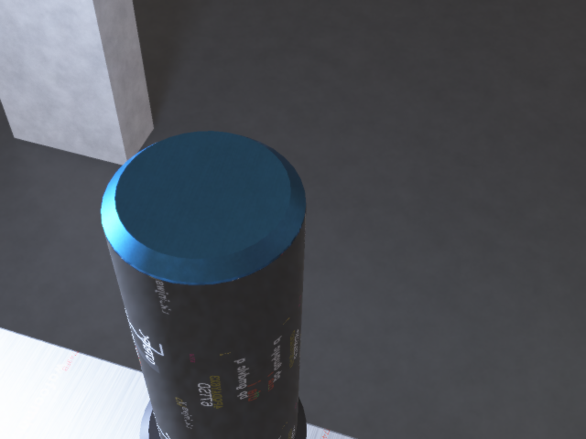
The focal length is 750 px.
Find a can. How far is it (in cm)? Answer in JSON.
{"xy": [212, 282], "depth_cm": 17.8}
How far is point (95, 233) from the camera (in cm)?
166.9
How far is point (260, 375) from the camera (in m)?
0.219
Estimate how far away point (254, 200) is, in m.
0.189
